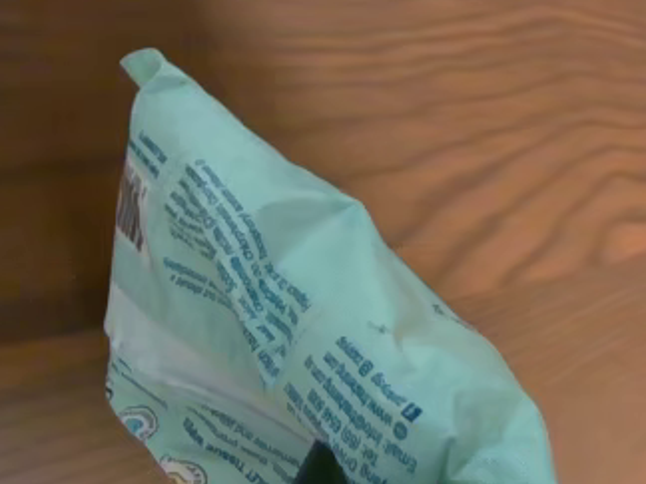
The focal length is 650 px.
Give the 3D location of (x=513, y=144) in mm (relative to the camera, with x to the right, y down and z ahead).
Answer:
(82, -42, 269)

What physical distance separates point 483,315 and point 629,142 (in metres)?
0.153

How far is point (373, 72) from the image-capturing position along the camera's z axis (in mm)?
224

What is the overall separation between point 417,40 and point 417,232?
2.83 inches

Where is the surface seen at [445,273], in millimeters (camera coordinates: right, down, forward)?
(47, 12, 240)

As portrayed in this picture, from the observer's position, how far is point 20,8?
0.159 meters

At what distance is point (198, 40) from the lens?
18.5 cm

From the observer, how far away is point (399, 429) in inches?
2.71

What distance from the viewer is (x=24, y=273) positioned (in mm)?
157

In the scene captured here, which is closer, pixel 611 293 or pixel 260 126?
pixel 260 126

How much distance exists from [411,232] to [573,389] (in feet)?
0.402

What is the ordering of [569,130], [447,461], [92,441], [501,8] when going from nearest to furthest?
[447,461] → [92,441] → [501,8] → [569,130]

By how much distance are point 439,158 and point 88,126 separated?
126 mm

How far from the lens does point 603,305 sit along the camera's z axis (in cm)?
30.6

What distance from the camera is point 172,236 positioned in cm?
9.8

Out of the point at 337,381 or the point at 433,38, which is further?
the point at 433,38

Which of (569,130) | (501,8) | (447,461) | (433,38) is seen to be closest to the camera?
(447,461)

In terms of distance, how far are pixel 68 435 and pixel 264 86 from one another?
4.24 inches

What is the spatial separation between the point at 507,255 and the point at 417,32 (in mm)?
97

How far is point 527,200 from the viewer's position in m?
0.273

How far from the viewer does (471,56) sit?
0.256 meters

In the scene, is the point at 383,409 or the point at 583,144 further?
the point at 583,144

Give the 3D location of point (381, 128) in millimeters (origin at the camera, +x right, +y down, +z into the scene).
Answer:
(21, -40, 224)
